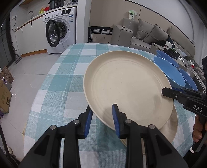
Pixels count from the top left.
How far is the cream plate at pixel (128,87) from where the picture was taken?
The cream plate at pixel (128,87) sits about 158 millimetres away.
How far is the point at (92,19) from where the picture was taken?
The point at (92,19) sits about 1219 millimetres away.
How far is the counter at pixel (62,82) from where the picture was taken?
The counter at pixel (62,82) sits about 225 millimetres away.
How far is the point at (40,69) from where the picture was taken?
The point at (40,69) sits about 933 millimetres away.
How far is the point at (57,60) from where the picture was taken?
The point at (57,60) sits about 305 millimetres away.
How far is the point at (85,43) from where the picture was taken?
The point at (85,43) sits about 465 millimetres away.
